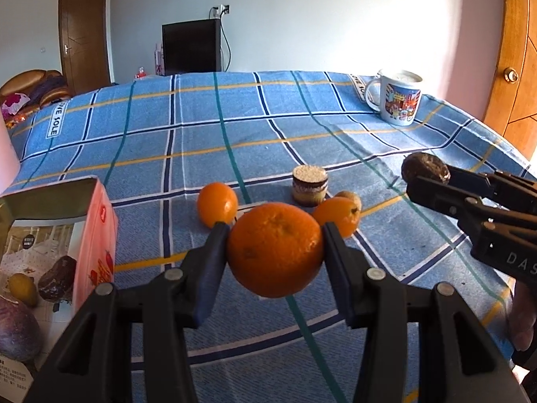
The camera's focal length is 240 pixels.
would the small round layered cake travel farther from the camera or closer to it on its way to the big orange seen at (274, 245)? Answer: closer
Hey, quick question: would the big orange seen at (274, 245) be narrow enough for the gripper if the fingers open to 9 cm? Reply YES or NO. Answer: YES
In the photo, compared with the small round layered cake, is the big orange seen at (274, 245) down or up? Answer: down
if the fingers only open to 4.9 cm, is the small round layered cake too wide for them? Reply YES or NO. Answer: NO
